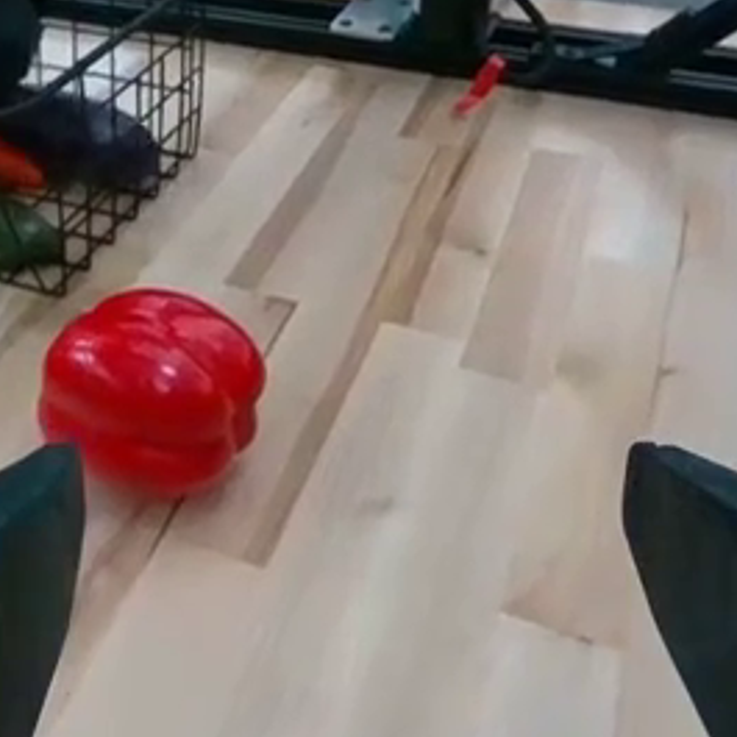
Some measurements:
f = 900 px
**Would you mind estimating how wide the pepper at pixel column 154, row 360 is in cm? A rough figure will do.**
8

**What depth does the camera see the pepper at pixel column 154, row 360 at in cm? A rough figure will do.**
34

